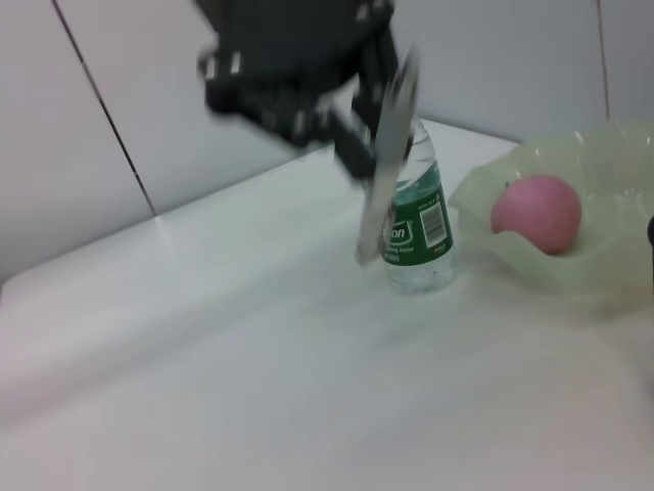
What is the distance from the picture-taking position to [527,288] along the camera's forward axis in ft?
1.543

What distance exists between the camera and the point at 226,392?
45.7 centimetres

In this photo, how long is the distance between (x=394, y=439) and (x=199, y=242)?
1.370ft

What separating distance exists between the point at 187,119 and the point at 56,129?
15.8 cm

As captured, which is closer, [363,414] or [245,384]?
[363,414]

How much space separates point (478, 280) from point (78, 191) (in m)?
0.541

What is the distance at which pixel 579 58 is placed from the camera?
0.579m

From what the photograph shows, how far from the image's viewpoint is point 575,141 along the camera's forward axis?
1.797 ft

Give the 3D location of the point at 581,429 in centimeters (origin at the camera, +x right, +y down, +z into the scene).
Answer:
(13.6, 10.0, 34.3)

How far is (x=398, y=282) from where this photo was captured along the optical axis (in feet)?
1.668

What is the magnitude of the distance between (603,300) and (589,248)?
67mm

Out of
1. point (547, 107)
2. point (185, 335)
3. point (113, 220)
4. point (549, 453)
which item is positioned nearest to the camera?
point (549, 453)

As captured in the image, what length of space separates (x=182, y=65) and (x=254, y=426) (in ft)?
1.755

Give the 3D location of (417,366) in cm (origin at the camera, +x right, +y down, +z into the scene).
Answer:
(5.8, 8.2, 42.6)

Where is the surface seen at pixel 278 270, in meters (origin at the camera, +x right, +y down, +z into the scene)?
(-0.054, 0.023, 0.608)

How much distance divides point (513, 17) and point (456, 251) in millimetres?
265

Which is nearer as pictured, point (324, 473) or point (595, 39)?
point (324, 473)

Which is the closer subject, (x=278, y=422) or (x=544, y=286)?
(x=278, y=422)

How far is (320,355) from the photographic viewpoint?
46.7cm

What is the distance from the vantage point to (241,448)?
400mm

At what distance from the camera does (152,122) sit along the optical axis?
805mm

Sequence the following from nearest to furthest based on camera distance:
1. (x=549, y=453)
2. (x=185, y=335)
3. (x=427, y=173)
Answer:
(x=549, y=453) → (x=427, y=173) → (x=185, y=335)

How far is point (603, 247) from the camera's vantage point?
1.269 ft
